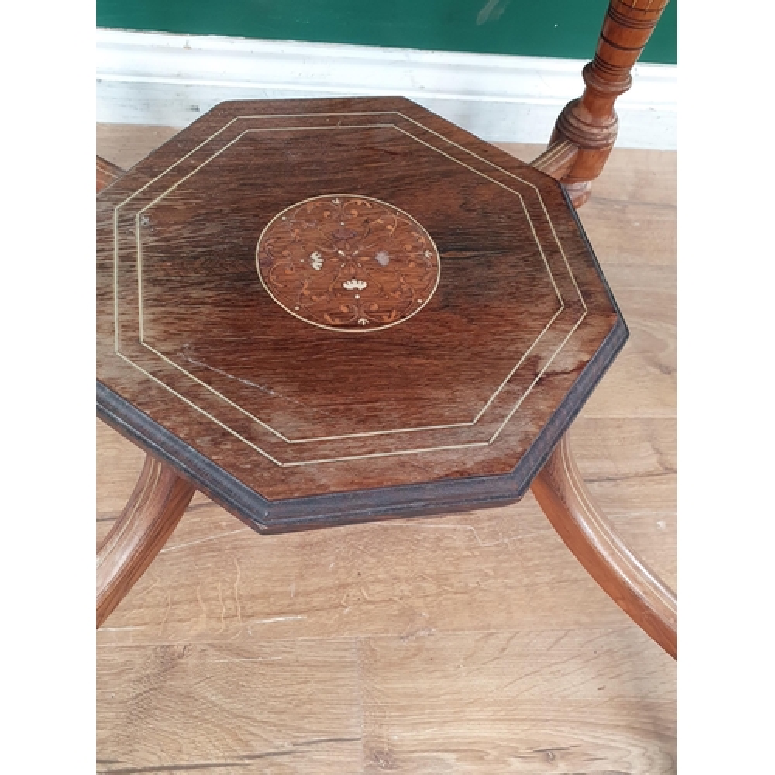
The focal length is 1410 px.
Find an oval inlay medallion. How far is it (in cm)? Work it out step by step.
Position in the image: (347, 262)
Edge pixels: (256, 251), (437, 275)
Span in the image = √((437 - 256)² + (275 - 251)²) = 183 px
Real span ≈ 12.0 cm
Distance from the camera = focal length · real span / span in the image = 1410 · 12.0 / 183 = 92.5 cm
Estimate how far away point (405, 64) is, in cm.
136.9
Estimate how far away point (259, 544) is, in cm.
114.3
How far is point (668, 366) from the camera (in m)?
1.332
